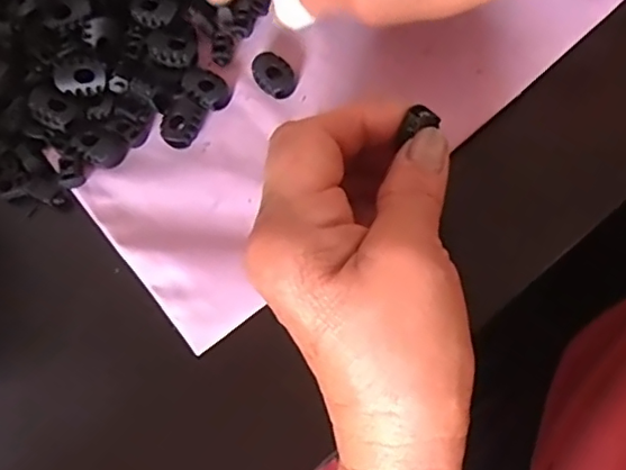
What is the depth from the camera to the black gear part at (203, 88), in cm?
29.3
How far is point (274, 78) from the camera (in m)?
0.291
